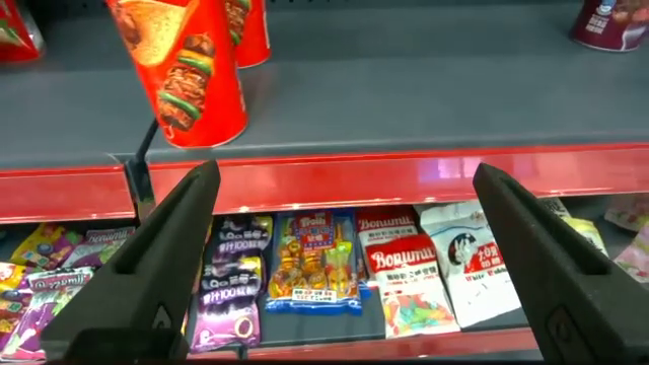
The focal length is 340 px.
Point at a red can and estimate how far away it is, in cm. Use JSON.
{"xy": [174, 33], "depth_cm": 18.7}
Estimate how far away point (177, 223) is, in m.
0.10
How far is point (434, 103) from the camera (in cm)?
27.8
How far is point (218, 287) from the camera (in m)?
0.58
